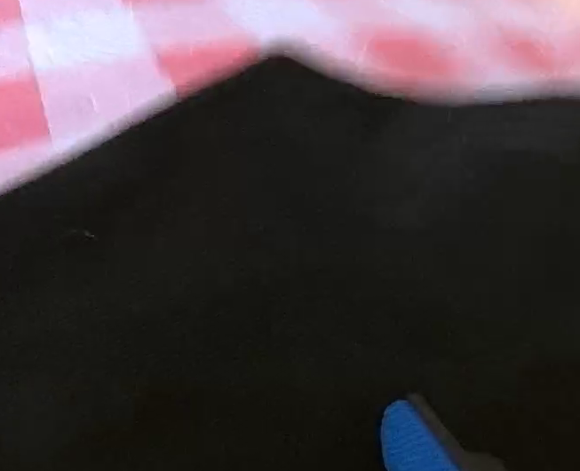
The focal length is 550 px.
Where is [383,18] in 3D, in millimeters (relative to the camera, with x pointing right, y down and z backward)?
(63, -133, -319)

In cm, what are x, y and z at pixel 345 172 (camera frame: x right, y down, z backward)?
(1.9, -2.1, -18.6)

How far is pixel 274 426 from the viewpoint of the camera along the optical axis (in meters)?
0.13

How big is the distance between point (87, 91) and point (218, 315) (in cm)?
13.1

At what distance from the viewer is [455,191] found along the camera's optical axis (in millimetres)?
189

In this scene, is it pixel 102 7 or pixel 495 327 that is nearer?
pixel 495 327

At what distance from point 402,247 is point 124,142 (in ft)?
0.32

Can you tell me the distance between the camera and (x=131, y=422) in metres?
0.12

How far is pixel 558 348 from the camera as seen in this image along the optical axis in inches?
6.32

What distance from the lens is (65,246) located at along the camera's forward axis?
0.15 m

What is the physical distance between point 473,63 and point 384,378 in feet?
0.75

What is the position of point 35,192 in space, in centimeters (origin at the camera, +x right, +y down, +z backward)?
(-8.0, -1.4, -16.0)

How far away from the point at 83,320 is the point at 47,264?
0.89 inches

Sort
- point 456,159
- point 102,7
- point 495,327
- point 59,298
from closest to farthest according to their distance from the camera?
point 59,298, point 495,327, point 456,159, point 102,7

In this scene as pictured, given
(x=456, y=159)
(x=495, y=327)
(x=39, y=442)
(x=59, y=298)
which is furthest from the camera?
(x=456, y=159)

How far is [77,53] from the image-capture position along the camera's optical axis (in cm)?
24.0

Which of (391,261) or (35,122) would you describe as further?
(35,122)

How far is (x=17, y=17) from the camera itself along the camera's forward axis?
256mm

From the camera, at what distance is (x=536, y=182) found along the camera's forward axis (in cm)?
20.3

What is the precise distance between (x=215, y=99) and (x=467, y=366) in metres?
0.13

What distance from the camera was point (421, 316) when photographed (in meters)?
0.16

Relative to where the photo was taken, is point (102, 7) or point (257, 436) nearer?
point (257, 436)

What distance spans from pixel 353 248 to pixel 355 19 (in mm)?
193
